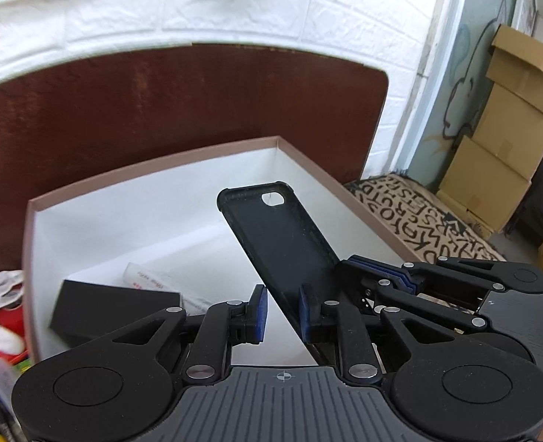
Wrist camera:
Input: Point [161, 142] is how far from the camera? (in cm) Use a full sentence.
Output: Point [161, 142] is at a depth of 27.5 cm.
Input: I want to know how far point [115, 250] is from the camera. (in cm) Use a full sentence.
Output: From the viewpoint of this photo, point [115, 250] is 29.6 cm away.
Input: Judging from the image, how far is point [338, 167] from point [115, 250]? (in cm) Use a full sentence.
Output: The 3D distance between point [338, 167] and point [115, 250] comes to 39.7 cm.
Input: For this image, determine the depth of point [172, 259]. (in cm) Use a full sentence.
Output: In camera coordinates, point [172, 259] has a depth of 32.4 cm.
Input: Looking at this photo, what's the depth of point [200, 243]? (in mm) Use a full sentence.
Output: The camera is separated from point [200, 243] by 349 mm.
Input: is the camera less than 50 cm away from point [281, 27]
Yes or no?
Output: yes
